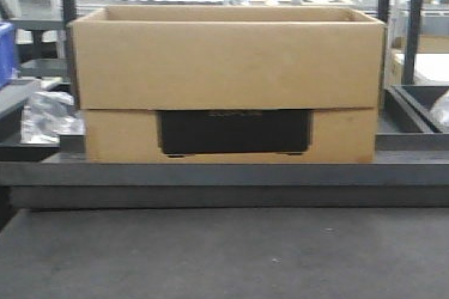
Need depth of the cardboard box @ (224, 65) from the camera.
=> The camera is 0.865 m from the cardboard box @ (224, 65).
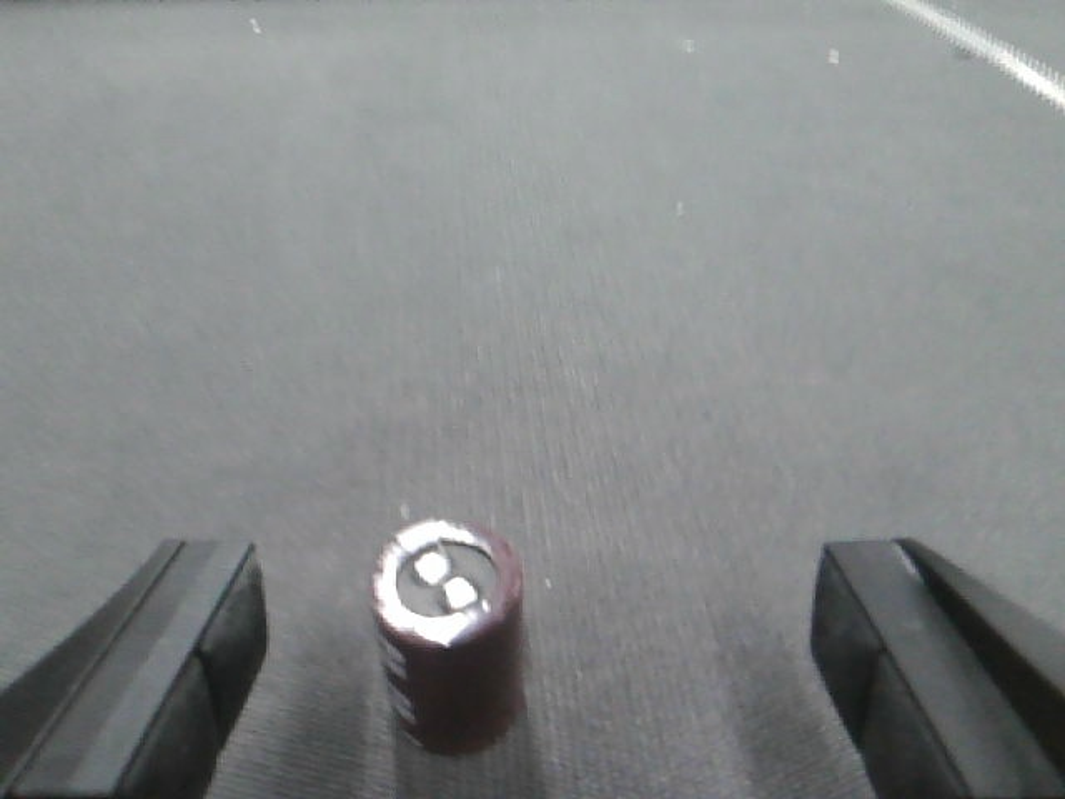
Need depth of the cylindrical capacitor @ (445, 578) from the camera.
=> The camera is 0.160 m from the cylindrical capacitor @ (445, 578).
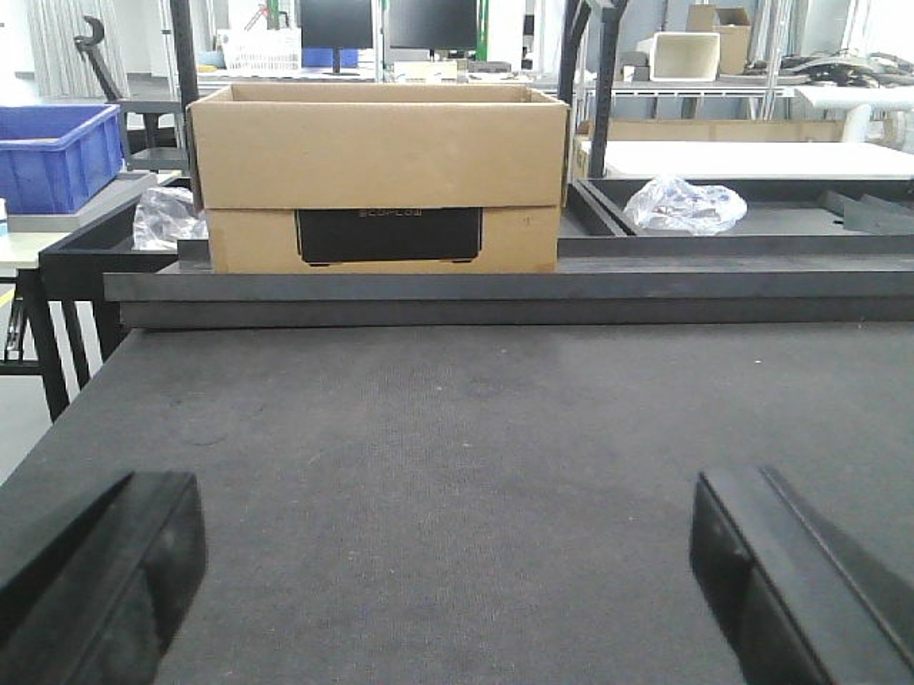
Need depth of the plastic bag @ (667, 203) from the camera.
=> The camera is 1.662 m from the plastic bag @ (667, 203).
